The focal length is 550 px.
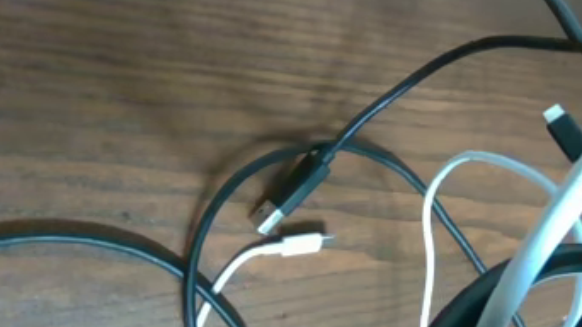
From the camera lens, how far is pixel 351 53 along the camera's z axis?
0.273 m

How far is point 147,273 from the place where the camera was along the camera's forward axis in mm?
222

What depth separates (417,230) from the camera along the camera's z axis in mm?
275

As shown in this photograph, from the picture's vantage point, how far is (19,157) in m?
0.212

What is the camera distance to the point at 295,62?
26.0 cm

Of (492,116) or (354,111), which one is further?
(492,116)

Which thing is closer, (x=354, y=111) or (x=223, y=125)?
(x=223, y=125)

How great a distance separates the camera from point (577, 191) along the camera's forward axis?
75 mm

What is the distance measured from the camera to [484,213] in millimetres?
293

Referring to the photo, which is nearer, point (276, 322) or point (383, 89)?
point (276, 322)

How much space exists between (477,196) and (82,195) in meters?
0.194

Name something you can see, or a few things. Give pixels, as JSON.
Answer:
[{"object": "white cord", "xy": [429, 215]}]

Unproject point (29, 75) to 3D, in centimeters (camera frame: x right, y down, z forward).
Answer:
(-9.4, -3.2, 21.7)

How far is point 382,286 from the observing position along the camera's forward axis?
26.2cm

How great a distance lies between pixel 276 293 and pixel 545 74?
216 millimetres

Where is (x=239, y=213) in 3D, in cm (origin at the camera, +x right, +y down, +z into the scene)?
(-2.1, 2.1, 24.0)
